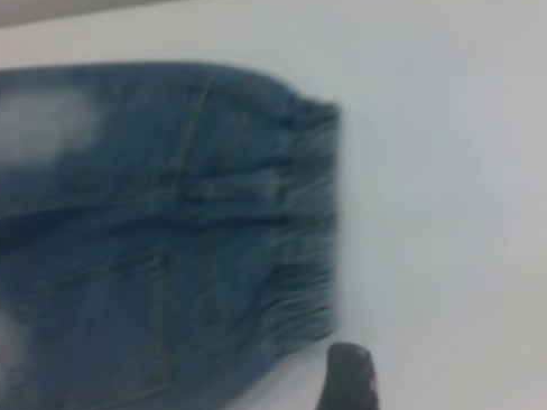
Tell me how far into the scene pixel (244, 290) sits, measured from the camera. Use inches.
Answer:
Approx. 19.6 in.
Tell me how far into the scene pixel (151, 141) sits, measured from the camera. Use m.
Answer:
Approx. 0.604 m.
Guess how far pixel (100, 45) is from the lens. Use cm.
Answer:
Approx. 70.8 cm.
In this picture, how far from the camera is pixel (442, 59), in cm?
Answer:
Approx. 58.4 cm.
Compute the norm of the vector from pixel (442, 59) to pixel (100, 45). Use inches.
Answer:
Approx. 13.7 in.
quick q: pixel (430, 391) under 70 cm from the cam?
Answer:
Yes.
